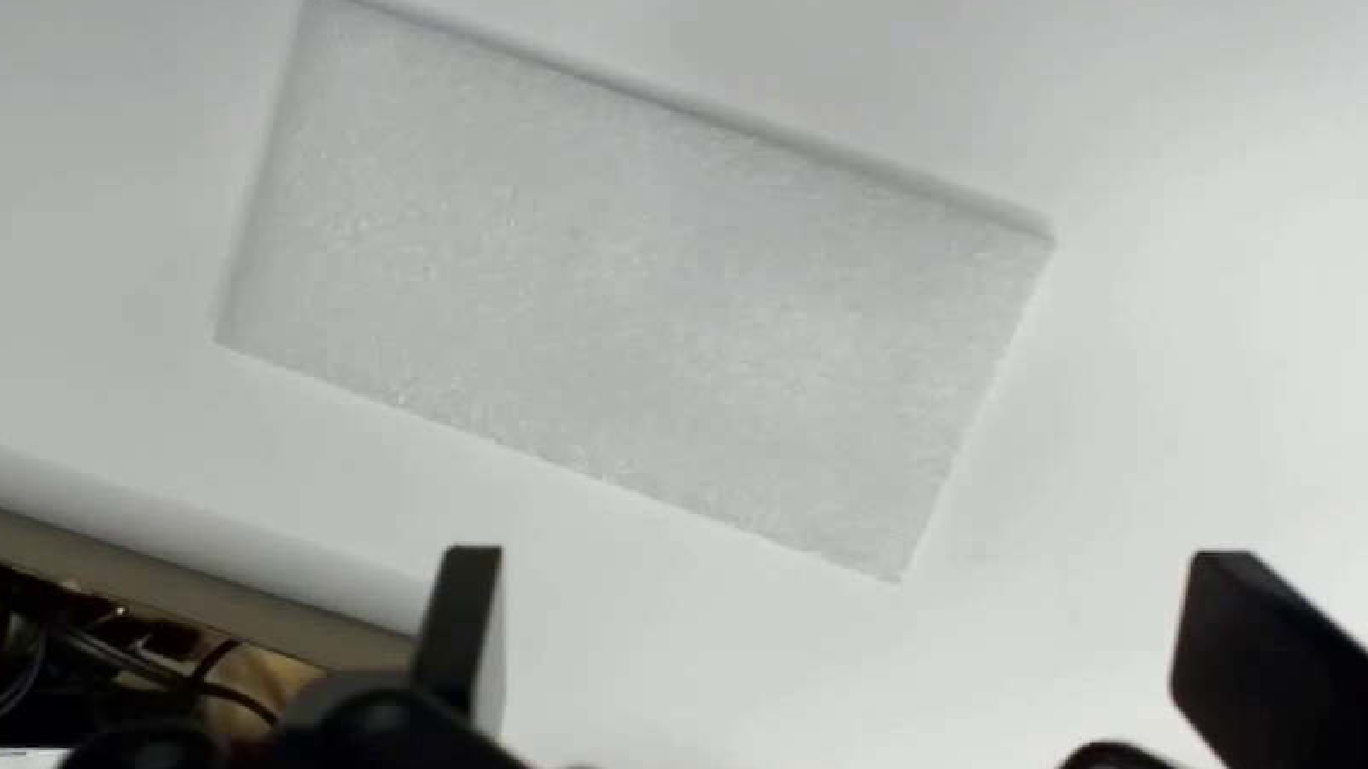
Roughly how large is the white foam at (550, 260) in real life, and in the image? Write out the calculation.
Real size ≈ 23.2 cm
Opposite edges: (267, 161), (972, 408)
Size in the image = sqrt((972 - 267)^2 + (408 - 161)^2) = 747 px
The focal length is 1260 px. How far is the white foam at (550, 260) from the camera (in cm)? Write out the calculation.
Depth = focal length * real size / size in the image = 1260 * 23.2 / 747 = 39.1 cm
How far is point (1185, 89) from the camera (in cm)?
35.6
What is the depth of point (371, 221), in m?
0.396
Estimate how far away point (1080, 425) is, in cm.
38.0
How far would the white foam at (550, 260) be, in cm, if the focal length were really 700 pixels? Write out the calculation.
Depth = focal length * real size / size in the image = 700 * 23.2 / 747 = 21.7 cm
